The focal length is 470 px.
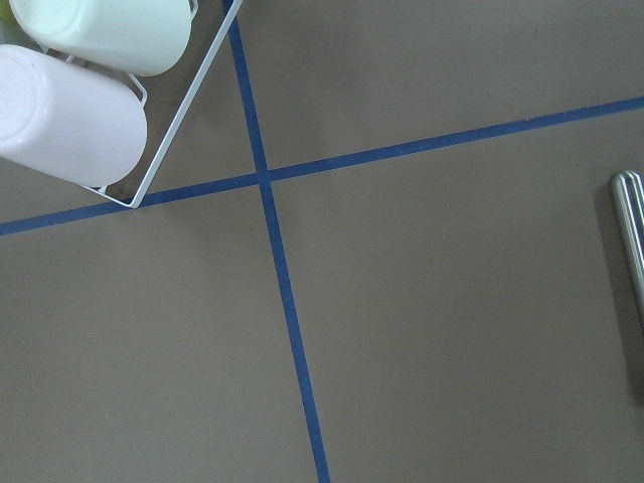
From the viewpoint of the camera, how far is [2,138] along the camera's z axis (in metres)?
0.236

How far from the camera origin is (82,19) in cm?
24.8

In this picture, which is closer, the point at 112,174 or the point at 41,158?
the point at 41,158

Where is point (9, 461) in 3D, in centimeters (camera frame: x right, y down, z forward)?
(-26.4, 18.3, 39.2)

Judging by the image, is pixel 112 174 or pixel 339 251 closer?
pixel 112 174

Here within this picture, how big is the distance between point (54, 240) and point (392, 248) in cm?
28.8

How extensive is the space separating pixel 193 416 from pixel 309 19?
354 mm

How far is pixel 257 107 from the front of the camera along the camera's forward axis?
40.3 centimetres

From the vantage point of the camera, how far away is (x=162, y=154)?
1.305ft

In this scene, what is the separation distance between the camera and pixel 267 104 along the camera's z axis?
403 mm

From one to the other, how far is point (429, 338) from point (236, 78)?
278mm

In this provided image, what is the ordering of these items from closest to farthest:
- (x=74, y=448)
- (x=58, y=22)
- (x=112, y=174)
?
(x=58, y=22), (x=112, y=174), (x=74, y=448)

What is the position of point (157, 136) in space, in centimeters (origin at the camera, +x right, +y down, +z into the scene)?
(-14.1, -9.2, 39.9)

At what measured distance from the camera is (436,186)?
0.404 meters

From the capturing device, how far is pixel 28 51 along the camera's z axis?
0.240 metres

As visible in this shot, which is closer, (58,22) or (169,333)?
(58,22)

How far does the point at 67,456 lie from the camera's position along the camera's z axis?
393mm

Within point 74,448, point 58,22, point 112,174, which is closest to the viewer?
point 58,22

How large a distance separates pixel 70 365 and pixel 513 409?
0.378m

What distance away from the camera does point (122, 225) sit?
0.398 m

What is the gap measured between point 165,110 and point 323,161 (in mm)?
142

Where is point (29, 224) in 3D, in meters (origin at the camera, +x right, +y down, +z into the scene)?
(-0.249, -0.016, 0.397)

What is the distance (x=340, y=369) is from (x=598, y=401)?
0.224 metres
